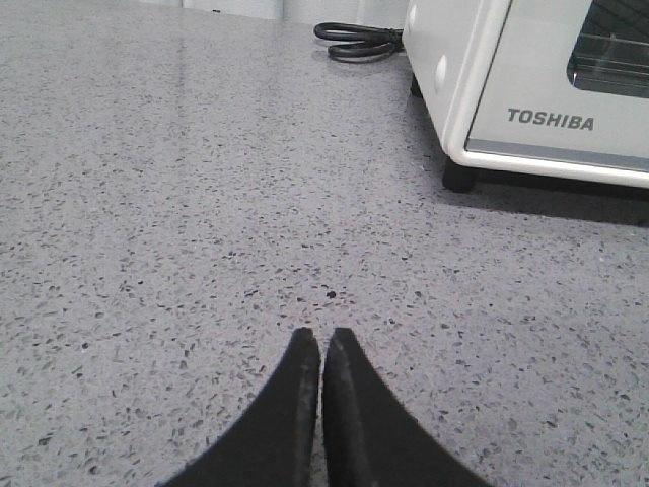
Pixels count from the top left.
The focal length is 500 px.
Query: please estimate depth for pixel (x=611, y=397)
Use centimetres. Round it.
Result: about 17 cm
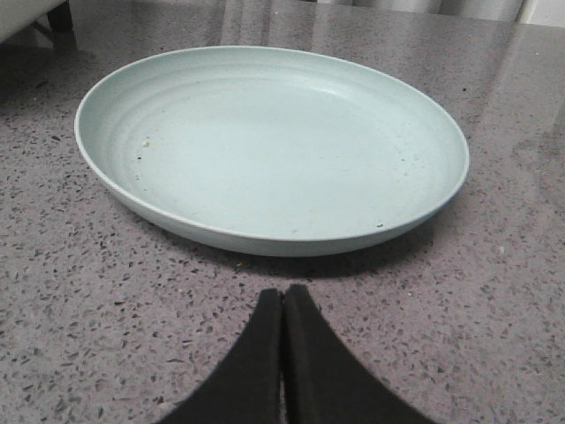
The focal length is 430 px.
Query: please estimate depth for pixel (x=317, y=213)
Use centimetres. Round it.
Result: about 21 cm
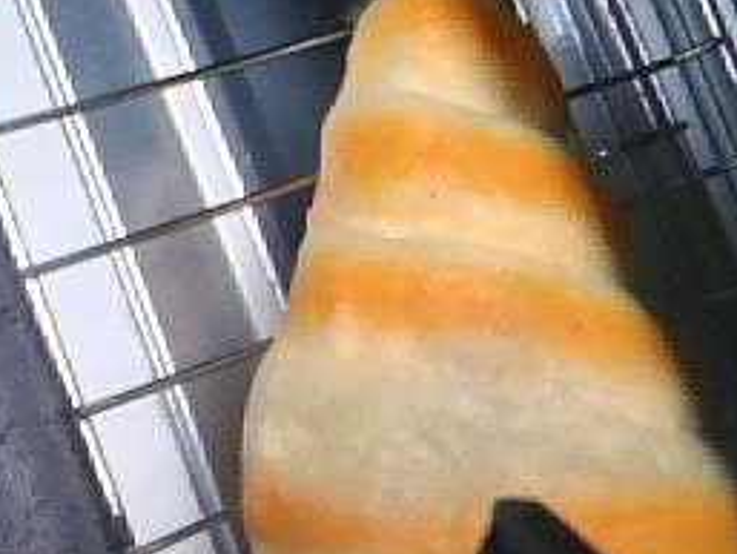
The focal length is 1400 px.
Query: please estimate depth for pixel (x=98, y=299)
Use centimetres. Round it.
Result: about 27 cm
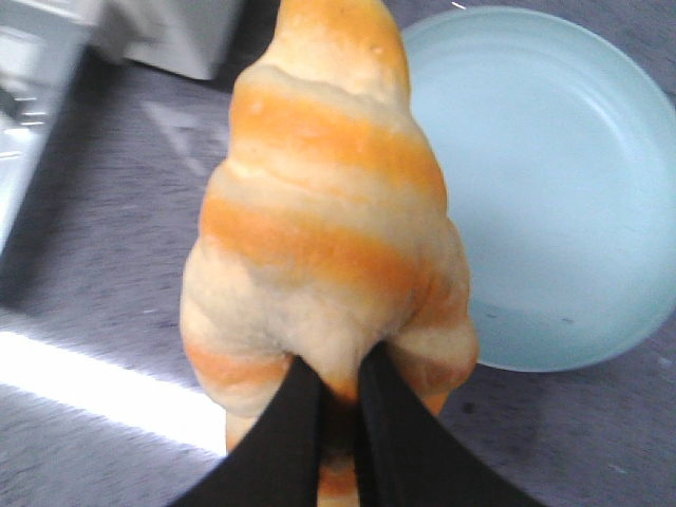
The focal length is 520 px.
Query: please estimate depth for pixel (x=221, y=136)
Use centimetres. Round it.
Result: about 31 cm
